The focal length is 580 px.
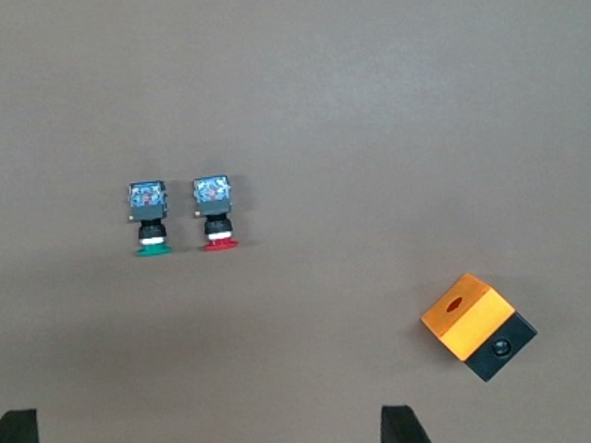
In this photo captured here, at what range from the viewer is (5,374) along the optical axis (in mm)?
647

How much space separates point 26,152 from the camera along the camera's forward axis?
61.7 centimetres

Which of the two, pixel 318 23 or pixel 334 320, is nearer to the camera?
pixel 318 23

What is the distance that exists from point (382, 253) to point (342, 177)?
9.4cm

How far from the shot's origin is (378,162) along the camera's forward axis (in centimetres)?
63.4

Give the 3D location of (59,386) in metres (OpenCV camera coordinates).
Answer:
(-0.271, 0.190, 0.651)

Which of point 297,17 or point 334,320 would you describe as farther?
point 334,320

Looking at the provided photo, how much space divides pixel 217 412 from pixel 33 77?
0.43 m

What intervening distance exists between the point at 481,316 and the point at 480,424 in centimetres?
16.7

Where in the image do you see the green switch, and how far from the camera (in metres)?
(149, 218), 0.604 metres

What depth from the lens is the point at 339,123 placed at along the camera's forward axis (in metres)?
0.63

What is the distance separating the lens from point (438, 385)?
2.192ft

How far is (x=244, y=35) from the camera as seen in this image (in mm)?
610

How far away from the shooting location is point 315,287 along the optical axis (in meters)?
0.65

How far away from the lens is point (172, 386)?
657mm

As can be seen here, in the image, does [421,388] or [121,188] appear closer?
[121,188]

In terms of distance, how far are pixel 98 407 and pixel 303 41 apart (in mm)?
470

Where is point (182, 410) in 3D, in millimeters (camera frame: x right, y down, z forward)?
(-129, 217, 661)

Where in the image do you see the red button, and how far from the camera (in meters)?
(215, 212), 0.606 meters
